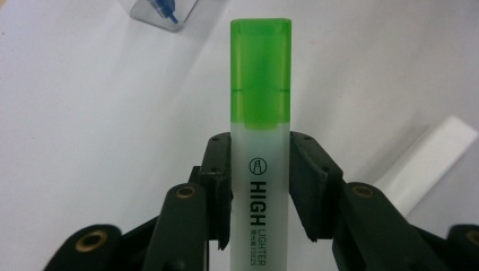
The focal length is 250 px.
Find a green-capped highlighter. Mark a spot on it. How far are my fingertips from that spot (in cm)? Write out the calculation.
Where the fingertips would meet: at (260, 151), depth ≈ 11.4 cm
Green-capped highlighter: at (260, 35), depth ≈ 7.7 cm
Ahead = object depth − fingertip depth = 7.7 − 11.4 = -3.7 cm
Right of the fingertips ≈ -0.3 cm
Down from the fingertips ≈ -3.9 cm
Distance = √(ahead² + right² + down²) = √((-3.7)² + (-0.3)² + (-3.9)²) = 5.4 cm
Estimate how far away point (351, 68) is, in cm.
18.2
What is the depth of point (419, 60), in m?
0.176
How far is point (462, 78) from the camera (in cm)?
16.8
